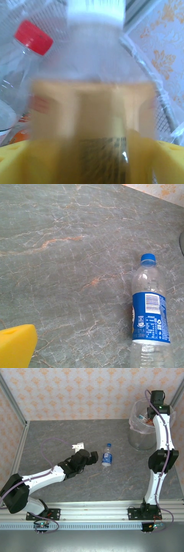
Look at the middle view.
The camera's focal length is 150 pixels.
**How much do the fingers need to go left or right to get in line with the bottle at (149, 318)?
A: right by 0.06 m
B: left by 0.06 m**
A

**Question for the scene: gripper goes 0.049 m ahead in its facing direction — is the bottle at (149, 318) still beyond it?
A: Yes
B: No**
A

